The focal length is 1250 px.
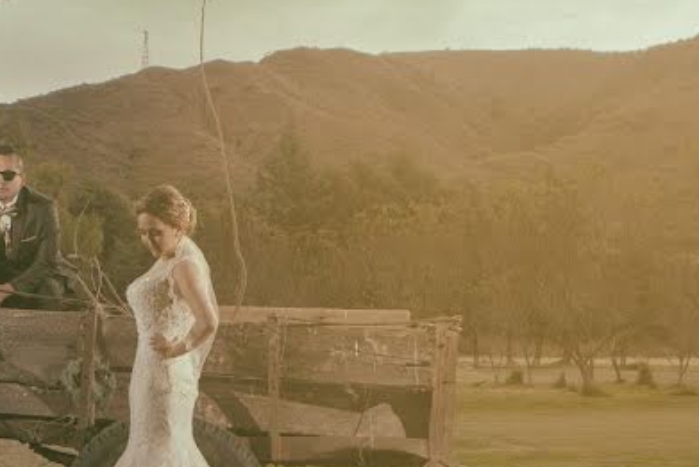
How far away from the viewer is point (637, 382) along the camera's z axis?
52.5 metres

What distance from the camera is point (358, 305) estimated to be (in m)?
54.7

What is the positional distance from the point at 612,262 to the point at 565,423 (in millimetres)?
25143

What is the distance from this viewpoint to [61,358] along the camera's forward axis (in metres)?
8.40

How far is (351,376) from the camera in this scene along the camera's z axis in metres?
8.30

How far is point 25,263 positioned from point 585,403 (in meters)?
32.0

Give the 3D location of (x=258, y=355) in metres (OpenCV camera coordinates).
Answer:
(-0.61, 0.82, 8.39)

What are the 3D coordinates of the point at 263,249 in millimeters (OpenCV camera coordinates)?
(-3836, 716, 55882)

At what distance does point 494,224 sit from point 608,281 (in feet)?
23.9

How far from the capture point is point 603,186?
199ft

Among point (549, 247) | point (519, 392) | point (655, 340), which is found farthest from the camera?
point (655, 340)

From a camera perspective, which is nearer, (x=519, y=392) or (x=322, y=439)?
(x=322, y=439)

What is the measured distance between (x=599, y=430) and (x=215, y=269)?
91.4 ft

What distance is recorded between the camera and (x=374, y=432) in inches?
335

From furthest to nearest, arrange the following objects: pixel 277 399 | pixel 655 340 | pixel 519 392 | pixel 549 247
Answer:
pixel 655 340 > pixel 549 247 > pixel 519 392 > pixel 277 399

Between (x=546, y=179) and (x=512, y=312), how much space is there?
34.5 feet

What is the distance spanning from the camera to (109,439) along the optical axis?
303 inches

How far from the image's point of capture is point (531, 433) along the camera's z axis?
26.9m

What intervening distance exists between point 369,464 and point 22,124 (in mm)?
59860

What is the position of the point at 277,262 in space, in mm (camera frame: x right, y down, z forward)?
(-3171, 1266, 55424)

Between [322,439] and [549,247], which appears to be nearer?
[322,439]

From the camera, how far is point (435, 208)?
68654mm
